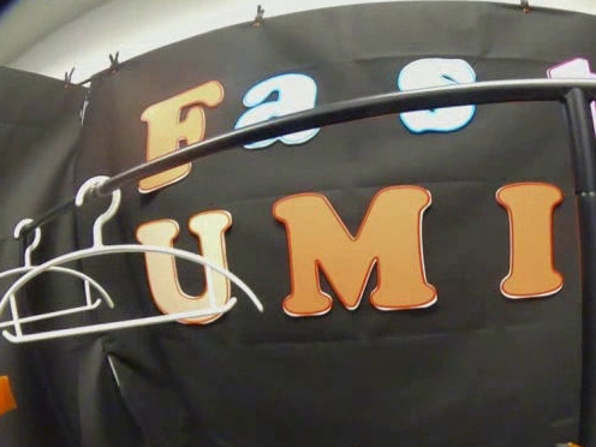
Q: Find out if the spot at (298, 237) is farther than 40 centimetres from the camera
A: yes
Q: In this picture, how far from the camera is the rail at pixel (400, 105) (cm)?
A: 27.2
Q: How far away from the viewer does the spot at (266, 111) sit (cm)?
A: 104.6
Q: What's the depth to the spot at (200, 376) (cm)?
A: 104.7
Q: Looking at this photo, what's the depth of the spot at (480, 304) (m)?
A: 0.826
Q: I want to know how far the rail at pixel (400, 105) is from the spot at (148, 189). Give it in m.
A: 1.007
